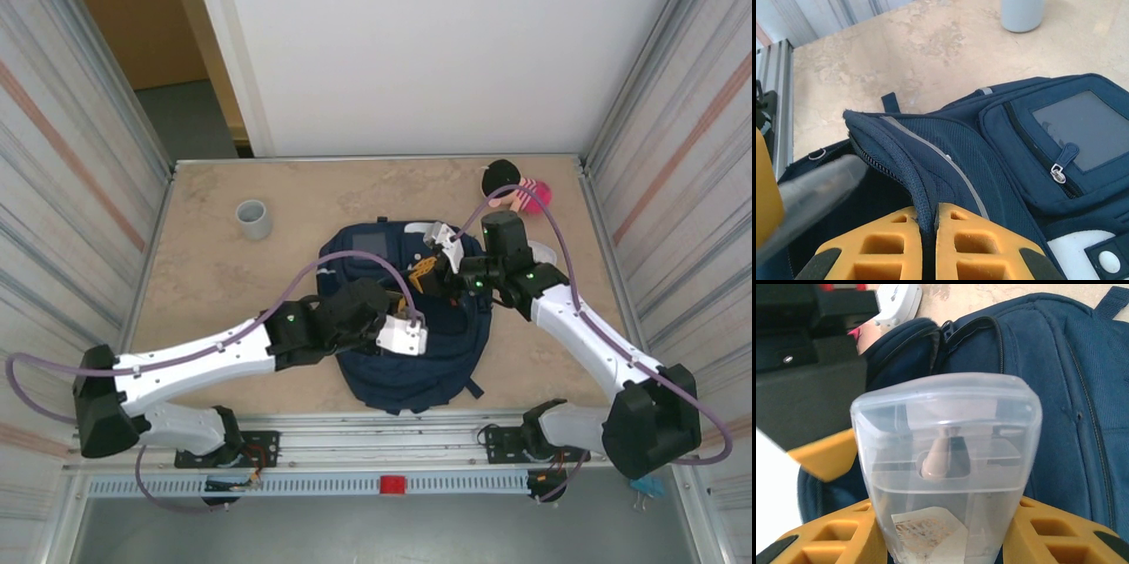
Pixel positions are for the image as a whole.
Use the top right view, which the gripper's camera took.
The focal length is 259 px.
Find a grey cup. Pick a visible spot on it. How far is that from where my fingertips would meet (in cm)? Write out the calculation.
Where the fingertips would meet: at (934, 223), depth ~ 9.4 cm
Grey cup: at (1022, 3), depth ~ 42.6 cm
Forward = object depth - fingertip depth = 42.6 - 9.4 = 33.2 cm
Right of the fingertips ~ 15.1 cm
Down from the fingertips ~ -23.7 cm
Distance = sqrt(forward**2 + right**2 + down**2) = sqrt(33.2**2 + 15.1**2 + (-23.7)**2) = 43.5 cm
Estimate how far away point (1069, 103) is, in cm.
26.9
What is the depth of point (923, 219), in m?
0.076
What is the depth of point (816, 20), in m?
0.647
